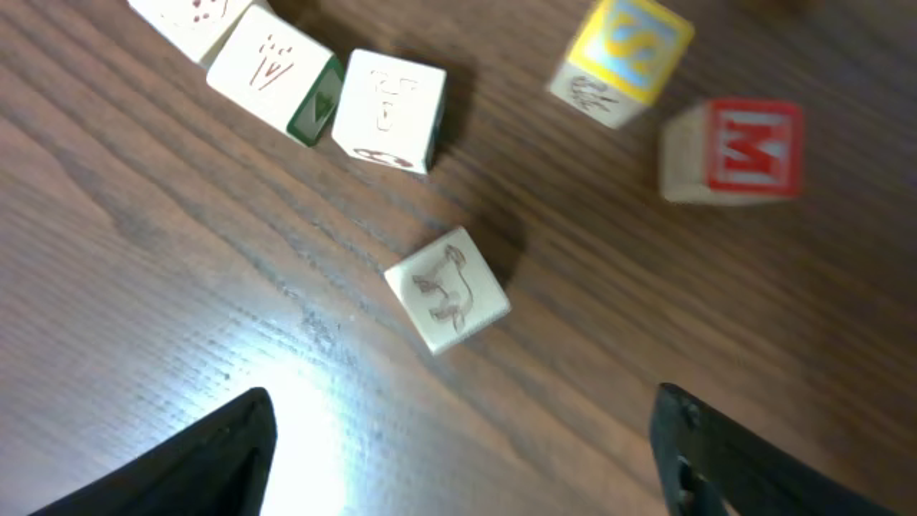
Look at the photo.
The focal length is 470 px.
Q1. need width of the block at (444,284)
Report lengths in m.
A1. The width of the block at (444,284) is 0.029 m.

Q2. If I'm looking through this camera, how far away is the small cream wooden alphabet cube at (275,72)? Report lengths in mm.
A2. The small cream wooden alphabet cube at (275,72) sits 143 mm from the camera.

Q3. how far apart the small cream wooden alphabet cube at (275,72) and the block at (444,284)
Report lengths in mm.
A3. The real-world distance between the small cream wooden alphabet cube at (275,72) and the block at (444,284) is approximately 84 mm.

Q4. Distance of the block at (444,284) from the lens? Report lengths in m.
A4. In this image, the depth of the block at (444,284) is roughly 0.147 m.

